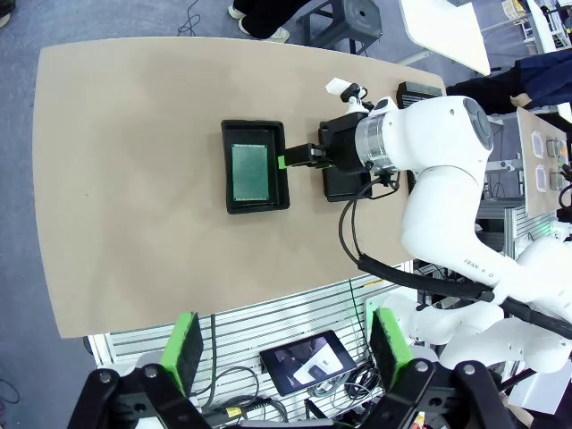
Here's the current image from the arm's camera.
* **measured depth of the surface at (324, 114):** 75.8 centimetres
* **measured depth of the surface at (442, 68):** 238.7 centimetres
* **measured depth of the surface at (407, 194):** 89.5 centimetres
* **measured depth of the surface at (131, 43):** 54.5 centimetres
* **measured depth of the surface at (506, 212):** 156.8 centimetres
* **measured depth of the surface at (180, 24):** 136.7 centimetres
